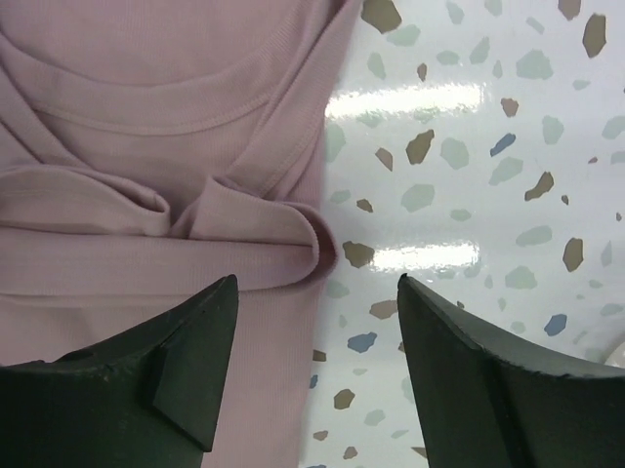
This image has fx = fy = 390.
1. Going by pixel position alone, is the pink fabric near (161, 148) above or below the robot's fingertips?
above
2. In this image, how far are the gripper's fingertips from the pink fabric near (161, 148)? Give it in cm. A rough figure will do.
12cm
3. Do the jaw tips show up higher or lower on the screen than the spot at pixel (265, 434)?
higher
